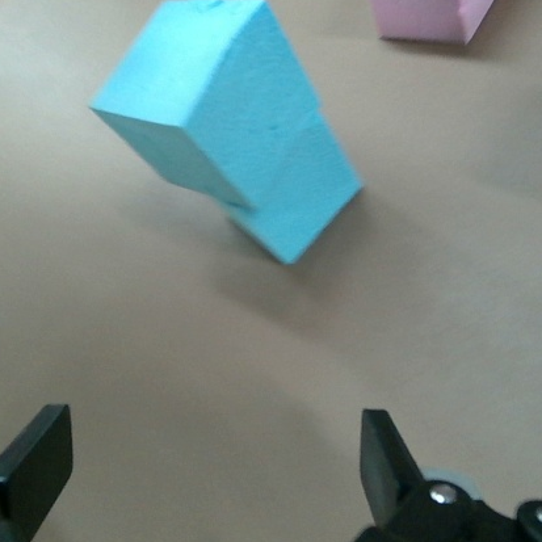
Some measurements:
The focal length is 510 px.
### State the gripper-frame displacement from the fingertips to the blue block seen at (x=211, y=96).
0.00 m left, then 0.11 m up, then 0.04 m forward

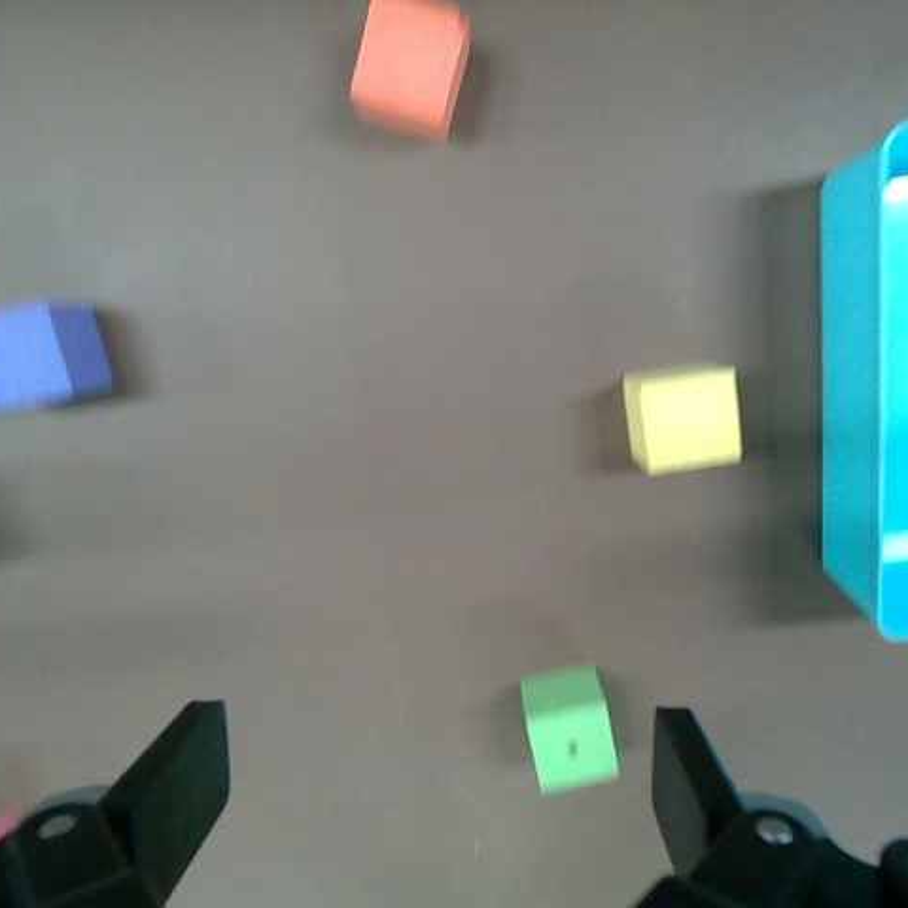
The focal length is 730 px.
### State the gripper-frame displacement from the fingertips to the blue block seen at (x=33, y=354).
0.29 m left, then 0.09 m up, then 0.33 m forward

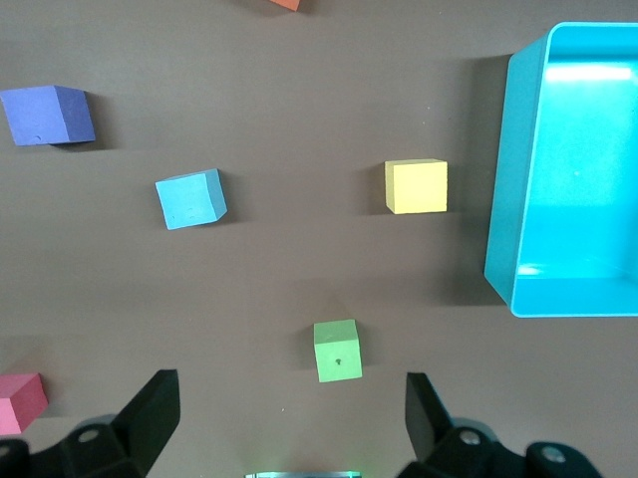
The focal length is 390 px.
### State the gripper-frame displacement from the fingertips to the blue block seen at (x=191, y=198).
0.14 m left, then 0.07 m up, then 0.31 m forward

